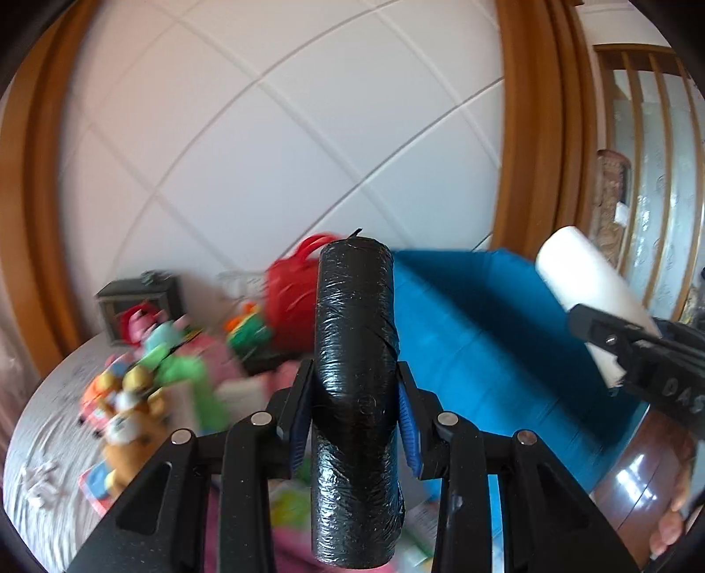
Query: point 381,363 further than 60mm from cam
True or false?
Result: true
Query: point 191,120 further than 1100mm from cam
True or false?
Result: false
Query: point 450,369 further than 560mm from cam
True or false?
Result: false
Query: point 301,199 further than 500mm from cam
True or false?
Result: true
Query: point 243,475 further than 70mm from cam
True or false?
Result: false
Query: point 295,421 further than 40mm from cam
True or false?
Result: true
